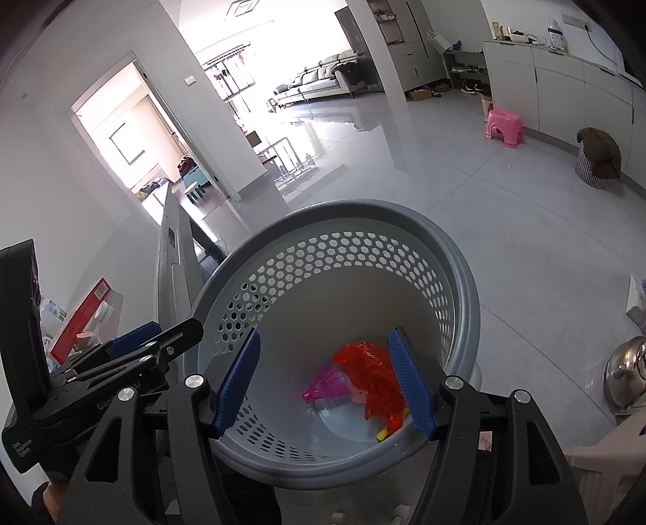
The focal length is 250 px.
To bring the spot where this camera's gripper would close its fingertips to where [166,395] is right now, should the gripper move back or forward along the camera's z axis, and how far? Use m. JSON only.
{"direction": "back", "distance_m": 0.063}

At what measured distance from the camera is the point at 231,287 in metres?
0.263

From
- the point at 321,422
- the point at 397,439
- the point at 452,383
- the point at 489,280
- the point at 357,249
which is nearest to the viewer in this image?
the point at 452,383

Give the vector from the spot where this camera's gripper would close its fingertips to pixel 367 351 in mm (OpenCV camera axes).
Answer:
(46, 46, 131)

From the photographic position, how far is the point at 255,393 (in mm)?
254

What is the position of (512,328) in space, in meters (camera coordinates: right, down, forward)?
(0.682, 0.192, 0.694)

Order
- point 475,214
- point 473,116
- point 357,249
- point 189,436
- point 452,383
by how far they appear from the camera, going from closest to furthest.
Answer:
point 189,436, point 452,383, point 357,249, point 475,214, point 473,116

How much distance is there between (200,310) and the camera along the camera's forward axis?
0.228m

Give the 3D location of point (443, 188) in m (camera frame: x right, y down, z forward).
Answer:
(0.705, -0.514, 1.277)

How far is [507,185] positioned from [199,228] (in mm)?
1652

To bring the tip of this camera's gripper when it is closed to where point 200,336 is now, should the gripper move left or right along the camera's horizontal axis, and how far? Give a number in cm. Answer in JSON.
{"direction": "left", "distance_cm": 8.1}

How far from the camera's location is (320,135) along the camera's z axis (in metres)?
2.659

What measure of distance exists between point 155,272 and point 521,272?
117.5cm

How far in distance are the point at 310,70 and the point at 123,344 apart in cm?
629.1

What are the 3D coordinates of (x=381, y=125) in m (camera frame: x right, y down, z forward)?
(0.600, -1.571, 2.214)

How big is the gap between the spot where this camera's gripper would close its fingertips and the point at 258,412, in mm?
163

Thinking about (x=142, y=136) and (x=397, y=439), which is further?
(x=142, y=136)

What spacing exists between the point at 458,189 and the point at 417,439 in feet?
4.812

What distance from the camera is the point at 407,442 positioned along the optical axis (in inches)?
3.91

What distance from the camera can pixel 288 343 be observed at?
0.328m

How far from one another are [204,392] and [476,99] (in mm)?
3476

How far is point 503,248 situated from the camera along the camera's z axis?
35.21 inches

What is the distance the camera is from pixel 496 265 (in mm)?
868

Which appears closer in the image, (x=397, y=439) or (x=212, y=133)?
(x=397, y=439)

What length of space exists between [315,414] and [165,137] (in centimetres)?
626.3

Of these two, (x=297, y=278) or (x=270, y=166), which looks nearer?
(x=297, y=278)

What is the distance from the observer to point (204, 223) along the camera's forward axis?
2323mm
